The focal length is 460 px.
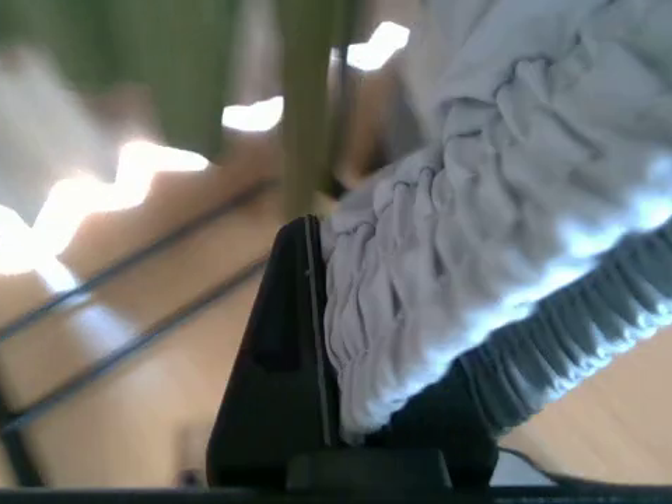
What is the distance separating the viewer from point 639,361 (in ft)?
2.809

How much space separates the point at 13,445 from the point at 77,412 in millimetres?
103

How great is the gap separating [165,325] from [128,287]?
0.365 feet

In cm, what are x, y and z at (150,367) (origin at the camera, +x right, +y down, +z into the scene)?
(-32.2, 20.0, 76.2)

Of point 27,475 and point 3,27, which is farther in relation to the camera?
point 27,475

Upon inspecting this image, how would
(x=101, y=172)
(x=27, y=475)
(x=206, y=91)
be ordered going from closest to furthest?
(x=206, y=91) → (x=27, y=475) → (x=101, y=172)

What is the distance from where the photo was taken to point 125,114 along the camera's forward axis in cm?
80.8

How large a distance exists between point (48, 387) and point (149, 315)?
0.203 metres

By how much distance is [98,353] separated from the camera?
76.5cm

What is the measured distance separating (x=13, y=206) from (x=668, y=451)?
1.177 metres

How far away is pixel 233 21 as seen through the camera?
39.9 centimetres

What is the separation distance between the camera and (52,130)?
0.731m

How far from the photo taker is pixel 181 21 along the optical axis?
1.281 ft

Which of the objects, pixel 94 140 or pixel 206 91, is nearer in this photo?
pixel 206 91

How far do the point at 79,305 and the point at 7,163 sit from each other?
0.276 metres

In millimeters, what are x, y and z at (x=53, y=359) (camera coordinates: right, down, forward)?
(-496, 189, 753)

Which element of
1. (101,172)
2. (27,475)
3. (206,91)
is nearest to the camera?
(206,91)

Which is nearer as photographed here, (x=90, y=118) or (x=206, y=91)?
(x=206, y=91)

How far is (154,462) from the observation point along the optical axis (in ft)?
2.271

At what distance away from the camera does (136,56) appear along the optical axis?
432 mm

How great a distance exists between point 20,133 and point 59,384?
42.7 cm

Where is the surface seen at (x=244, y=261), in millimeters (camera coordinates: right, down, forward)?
(-180, 17, 879)

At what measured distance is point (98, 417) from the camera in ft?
2.343
